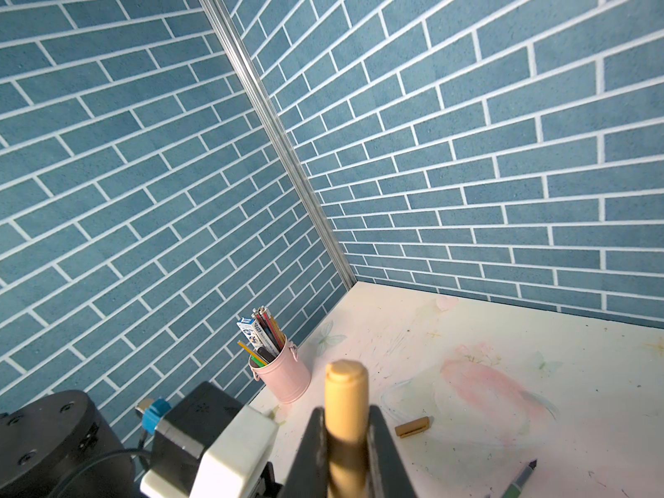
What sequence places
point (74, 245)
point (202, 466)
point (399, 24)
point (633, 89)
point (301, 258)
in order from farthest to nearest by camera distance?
point (301, 258)
point (74, 245)
point (399, 24)
point (633, 89)
point (202, 466)

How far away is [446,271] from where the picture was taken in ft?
2.087

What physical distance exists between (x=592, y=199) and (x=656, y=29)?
0.598 feet

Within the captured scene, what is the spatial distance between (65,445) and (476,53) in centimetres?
53.5

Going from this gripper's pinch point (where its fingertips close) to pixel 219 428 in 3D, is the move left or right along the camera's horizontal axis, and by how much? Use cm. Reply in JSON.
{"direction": "left", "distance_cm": 5.3}

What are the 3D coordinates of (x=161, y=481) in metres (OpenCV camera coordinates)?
(-0.079, 0.101, 0.130)

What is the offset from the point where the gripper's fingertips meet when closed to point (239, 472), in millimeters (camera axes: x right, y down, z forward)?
(-40, 30, 17)

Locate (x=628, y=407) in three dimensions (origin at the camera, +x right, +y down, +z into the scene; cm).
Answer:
(39.3, 19.5, 35.1)

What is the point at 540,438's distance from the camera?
365mm

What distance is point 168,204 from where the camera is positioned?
0.605m

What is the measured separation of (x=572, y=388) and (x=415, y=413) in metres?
0.235

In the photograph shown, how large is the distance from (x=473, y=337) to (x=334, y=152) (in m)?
0.482

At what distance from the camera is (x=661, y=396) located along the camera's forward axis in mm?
344

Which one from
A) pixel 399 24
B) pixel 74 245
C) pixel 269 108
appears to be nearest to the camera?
pixel 399 24

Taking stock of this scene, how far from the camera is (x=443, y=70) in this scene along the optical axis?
427 millimetres

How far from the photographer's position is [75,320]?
514 mm

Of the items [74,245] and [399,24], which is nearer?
[399,24]

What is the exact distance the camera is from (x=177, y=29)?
2.011ft

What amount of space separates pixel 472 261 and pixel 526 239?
11.6 centimetres

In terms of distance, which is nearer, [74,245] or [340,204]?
[74,245]

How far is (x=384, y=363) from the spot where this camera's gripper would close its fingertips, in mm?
530

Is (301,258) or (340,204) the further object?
(301,258)

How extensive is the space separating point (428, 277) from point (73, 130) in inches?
30.05

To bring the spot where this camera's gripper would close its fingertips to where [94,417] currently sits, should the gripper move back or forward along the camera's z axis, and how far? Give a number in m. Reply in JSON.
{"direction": "forward", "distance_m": 0.055}

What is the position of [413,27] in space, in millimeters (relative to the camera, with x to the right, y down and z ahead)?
(122, -307, 423)

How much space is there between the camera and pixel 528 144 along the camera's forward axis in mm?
402

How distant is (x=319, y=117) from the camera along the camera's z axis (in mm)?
646
